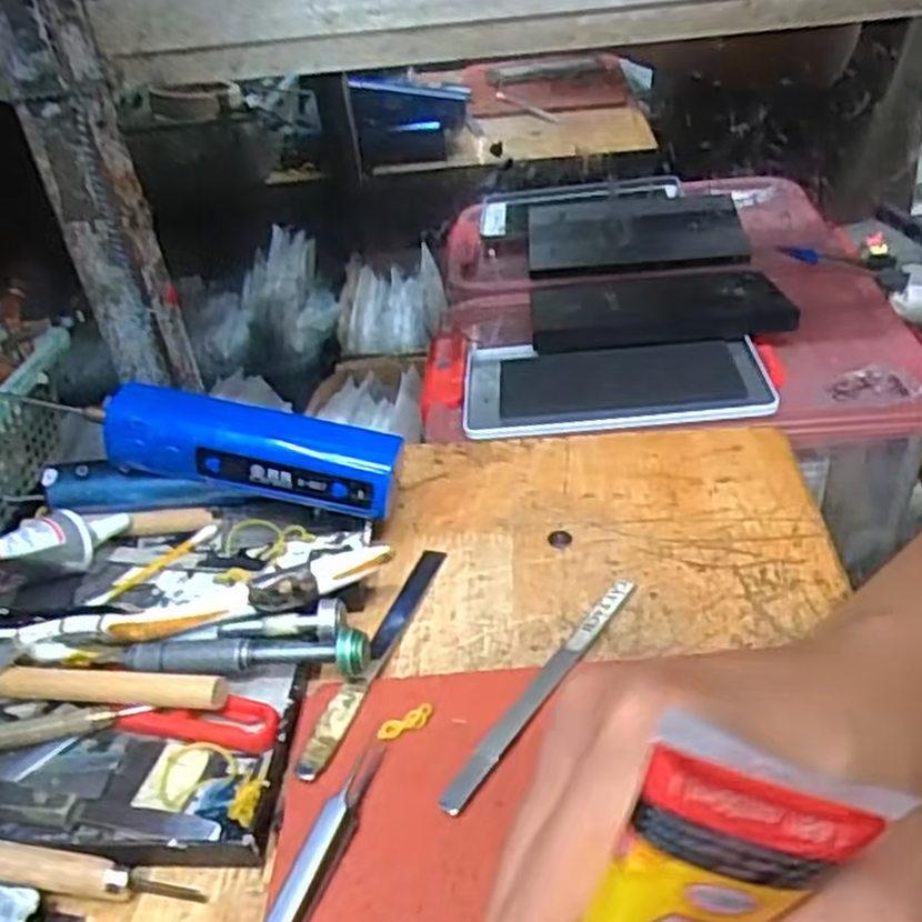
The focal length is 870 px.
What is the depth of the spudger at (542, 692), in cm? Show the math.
Endpoints: (625, 580), (444, 811)
True size ~ 11.0 cm
Apparent size = sqrt((625 - 444)**2 + (811 - 580)**2) = 293 px
Depth = focal length * true size / apparent size = 870 * 11.0 / 293 = 32.7 cm
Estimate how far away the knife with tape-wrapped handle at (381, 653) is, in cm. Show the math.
Endpoints: (435, 550), (301, 780)
True size ~ 10.6 cm
Apparent size = sqrt((435 - 301)**2 + (780 - 550)**2) = 266 px
Depth = focal length * true size / apparent size = 870 * 10.6 / 266 = 34.7 cm
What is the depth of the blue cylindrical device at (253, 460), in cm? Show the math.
Endpoints: (104, 418), (396, 480)
True size ~ 13.7 cm
Apparent size = sqrt((396 - 104)**2 + (480 - 418)**2) = 299 px
Depth = focal length * true size / apparent size = 870 * 13.7 / 299 = 39.9 cm
